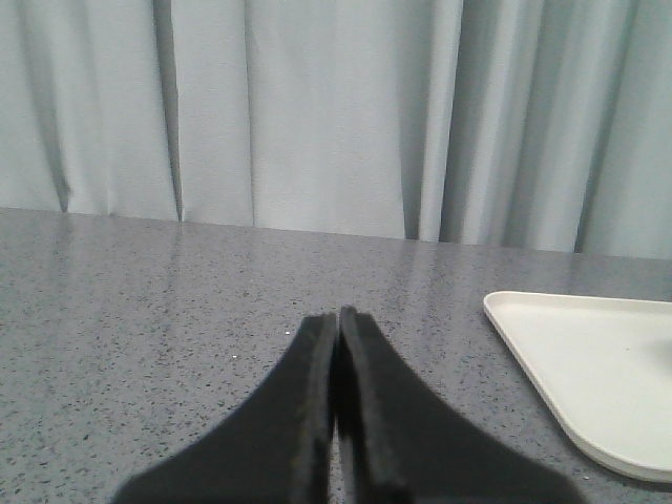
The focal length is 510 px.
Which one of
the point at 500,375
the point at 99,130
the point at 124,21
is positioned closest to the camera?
the point at 500,375

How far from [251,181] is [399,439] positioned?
577mm

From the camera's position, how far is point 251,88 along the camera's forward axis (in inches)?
23.67

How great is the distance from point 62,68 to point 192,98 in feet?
0.50

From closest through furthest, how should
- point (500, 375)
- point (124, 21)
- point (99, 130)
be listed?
1. point (500, 375)
2. point (124, 21)
3. point (99, 130)

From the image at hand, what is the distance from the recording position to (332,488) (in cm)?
23.5

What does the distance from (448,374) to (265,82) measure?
40.7 cm

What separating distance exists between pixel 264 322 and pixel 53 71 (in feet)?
1.38

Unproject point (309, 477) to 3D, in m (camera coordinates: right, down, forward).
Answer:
(-0.003, 0.029, 0.061)

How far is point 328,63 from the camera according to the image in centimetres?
59.1

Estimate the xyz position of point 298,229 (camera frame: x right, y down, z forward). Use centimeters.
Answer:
(-4.7, 0.1, 63.8)

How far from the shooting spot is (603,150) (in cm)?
65.3

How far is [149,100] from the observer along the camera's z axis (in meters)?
0.58

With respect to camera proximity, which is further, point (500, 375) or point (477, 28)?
point (477, 28)

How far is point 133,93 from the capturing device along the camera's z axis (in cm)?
57.9

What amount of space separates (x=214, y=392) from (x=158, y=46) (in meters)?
0.43

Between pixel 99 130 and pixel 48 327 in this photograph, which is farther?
pixel 99 130

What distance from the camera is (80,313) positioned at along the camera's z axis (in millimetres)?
377

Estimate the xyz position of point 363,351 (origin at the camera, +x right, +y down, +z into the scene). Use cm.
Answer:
(0.5, 2.3, 9.6)

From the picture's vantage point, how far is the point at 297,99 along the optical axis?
0.60 m

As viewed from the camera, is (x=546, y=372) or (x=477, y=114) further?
(x=477, y=114)

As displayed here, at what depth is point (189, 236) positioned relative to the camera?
1.875 ft

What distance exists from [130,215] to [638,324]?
1.786ft
